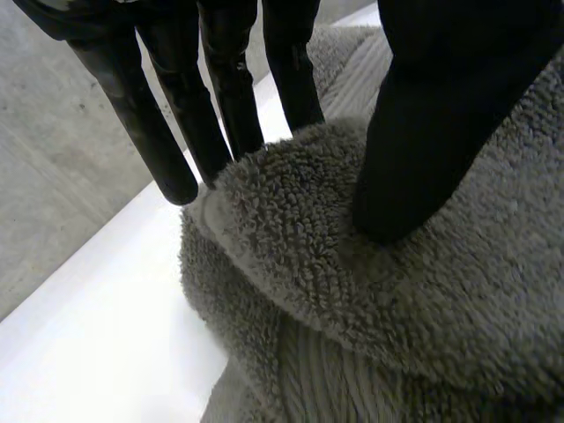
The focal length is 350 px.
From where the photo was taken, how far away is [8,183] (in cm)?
46.4

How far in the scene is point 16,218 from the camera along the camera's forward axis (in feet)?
1.54

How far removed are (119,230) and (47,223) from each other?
0.10m

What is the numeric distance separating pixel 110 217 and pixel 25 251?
0.12 metres

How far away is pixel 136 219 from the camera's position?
0.50 metres

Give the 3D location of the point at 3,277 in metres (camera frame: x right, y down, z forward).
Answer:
(-0.375, 0.085, 0.461)

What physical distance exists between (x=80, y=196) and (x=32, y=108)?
0.14 meters

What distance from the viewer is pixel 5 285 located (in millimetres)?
463

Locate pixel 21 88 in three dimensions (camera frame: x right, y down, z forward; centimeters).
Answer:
(-36.1, -17.4, 47.3)

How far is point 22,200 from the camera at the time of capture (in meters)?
0.47

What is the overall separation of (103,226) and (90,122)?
0.16 meters

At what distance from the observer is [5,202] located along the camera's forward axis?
46.3 cm

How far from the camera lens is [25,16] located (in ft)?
1.56

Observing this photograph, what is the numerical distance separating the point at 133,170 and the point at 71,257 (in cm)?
16.6

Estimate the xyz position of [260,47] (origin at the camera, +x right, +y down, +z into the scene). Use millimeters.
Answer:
(-49, -363, 747)

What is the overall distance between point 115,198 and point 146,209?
8.2 centimetres

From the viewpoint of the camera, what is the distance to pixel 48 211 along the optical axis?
0.49m

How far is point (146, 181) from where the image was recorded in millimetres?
589
